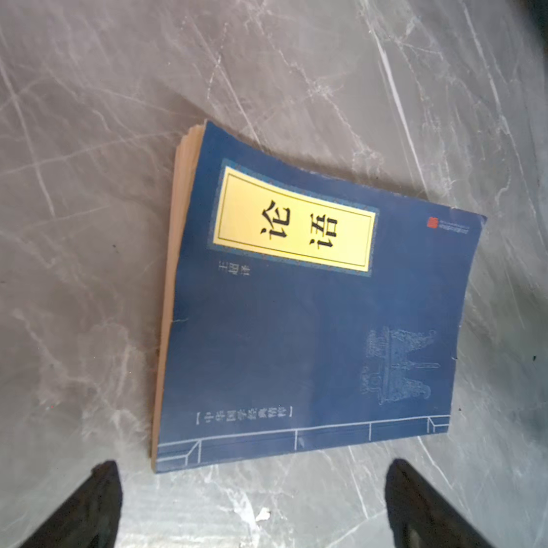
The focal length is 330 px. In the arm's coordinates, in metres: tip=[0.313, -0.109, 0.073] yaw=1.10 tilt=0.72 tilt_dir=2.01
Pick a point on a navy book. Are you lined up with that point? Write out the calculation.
Navy book: pixel (318, 270)
Going straight down, the gripper lands at: (195, 431)
Error right in the picture ≈ 0.064 m
Error up in the picture ≈ 0.066 m
Picture right, in the arm's axes = (cos(yaw), sin(yaw)) = (cos(1.10), sin(1.10)) = (0.454, 0.891)
Picture up, in the arm's axes = (-sin(yaw), cos(yaw)) = (-0.891, 0.454)
Move = error right · picture right + error up · picture up = 0.064 · (0.454, 0.891) + 0.066 · (-0.891, 0.454) = (-0.030, 0.087) m
Target = tip + move = (0.313, -0.109) + (-0.030, 0.087) = (0.283, -0.022) m
Distance to move = √((-0.030)² + 0.087²) = 0.092 m
Lined up (within 0.02 m)? 0.092 ≥ 0.02, so no
